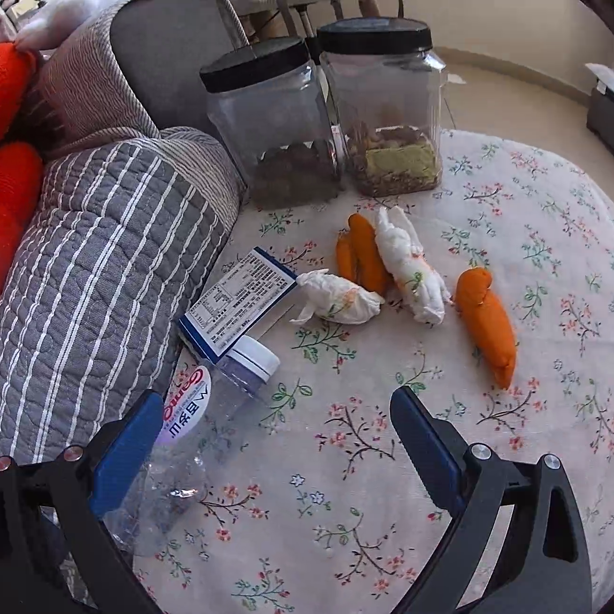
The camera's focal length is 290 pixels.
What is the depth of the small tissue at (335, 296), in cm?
20.5
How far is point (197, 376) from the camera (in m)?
0.166
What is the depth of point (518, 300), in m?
0.170
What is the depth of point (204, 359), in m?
0.215
